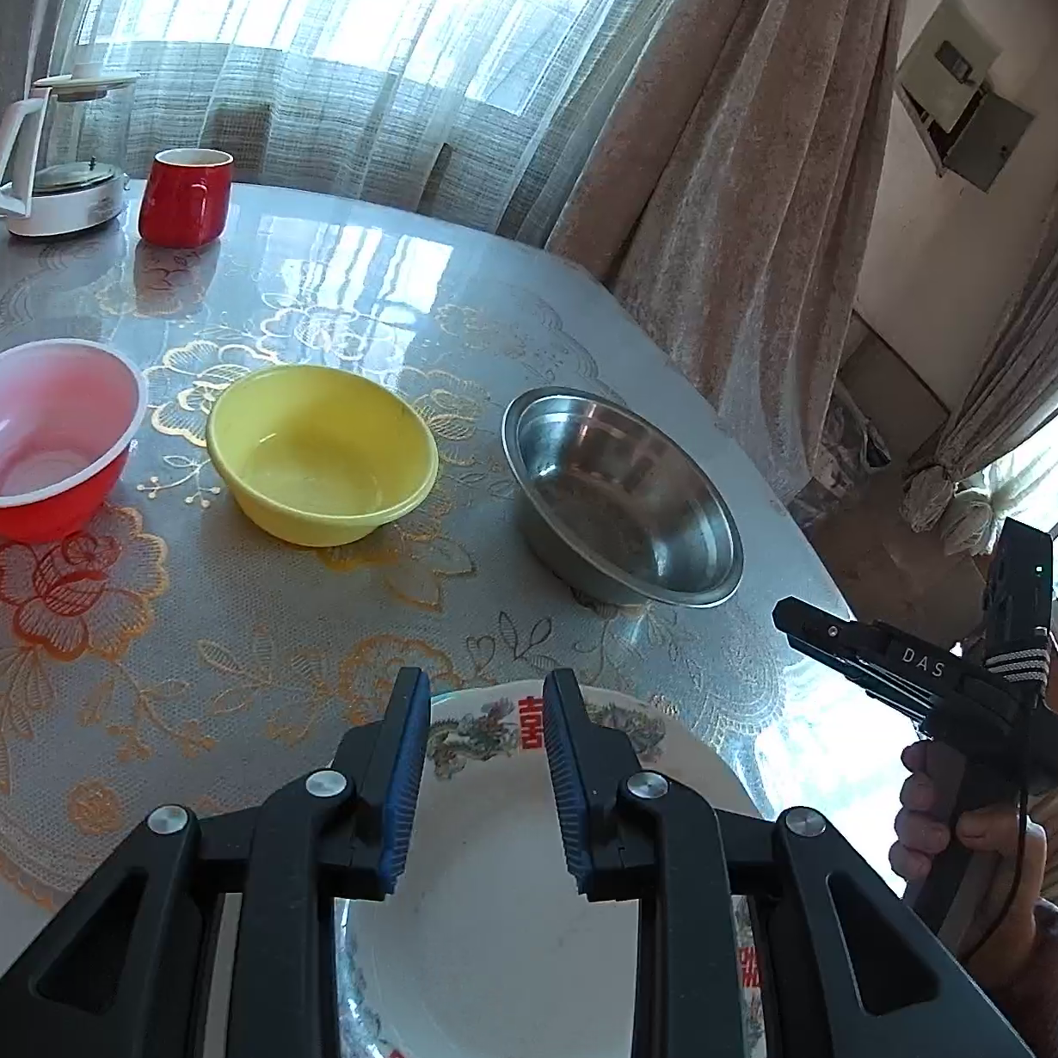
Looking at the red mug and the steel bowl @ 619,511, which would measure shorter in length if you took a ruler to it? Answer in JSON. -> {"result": "red mug"}
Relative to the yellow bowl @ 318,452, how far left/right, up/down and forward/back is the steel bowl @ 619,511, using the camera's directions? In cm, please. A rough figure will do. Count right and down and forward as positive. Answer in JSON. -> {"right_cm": 19, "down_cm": 3, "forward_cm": 8}
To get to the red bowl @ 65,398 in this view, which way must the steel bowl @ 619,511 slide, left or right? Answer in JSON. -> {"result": "left"}
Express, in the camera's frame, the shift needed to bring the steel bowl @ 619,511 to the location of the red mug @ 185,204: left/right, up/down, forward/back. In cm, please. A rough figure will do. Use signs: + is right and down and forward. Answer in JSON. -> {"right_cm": -36, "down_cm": -28, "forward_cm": -3}
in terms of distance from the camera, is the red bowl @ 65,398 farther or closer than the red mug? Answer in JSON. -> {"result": "closer"}
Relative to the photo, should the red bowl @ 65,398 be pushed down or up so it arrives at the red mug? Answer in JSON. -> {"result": "up"}
